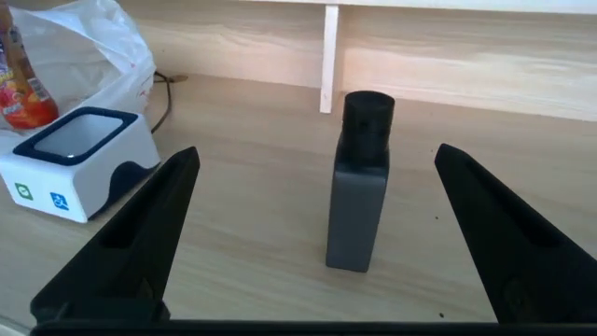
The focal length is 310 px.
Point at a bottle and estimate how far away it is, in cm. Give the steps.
Position in the image: (357, 215)
Edges: (332, 177), (387, 184)
Size in the image = √((387 − 332)² + (184 − 177)²) = 55 px
Real size ≈ 3.4 cm
Depth = focal length × real size ÷ size in the image = 310 × 3.4 ÷ 55 = 19.2 cm
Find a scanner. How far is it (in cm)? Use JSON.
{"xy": [64, 173], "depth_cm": 27.4}
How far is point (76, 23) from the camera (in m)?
0.435
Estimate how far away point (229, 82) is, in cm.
61.8
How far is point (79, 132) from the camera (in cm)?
32.7
